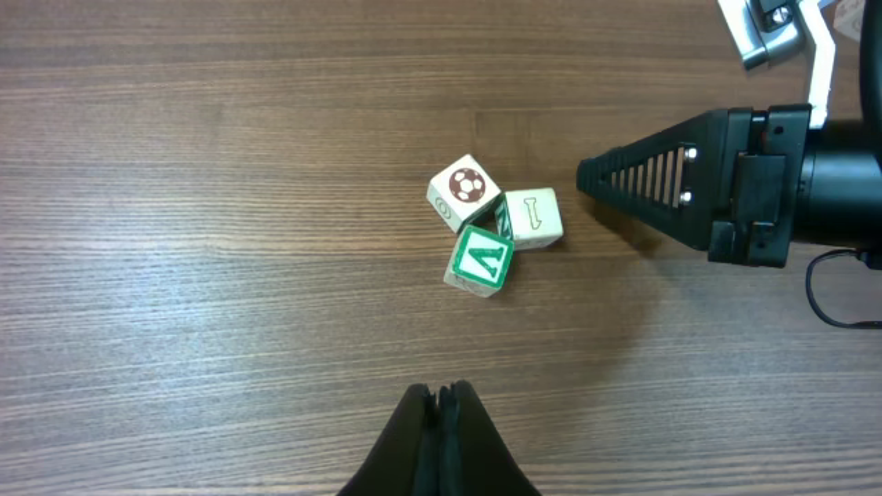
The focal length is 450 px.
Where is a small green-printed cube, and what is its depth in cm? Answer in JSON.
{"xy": [478, 263], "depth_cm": 24.6}
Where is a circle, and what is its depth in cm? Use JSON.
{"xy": [466, 179], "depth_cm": 25.7}
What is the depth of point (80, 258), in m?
0.249
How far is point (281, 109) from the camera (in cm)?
28.7
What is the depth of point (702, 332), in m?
0.284
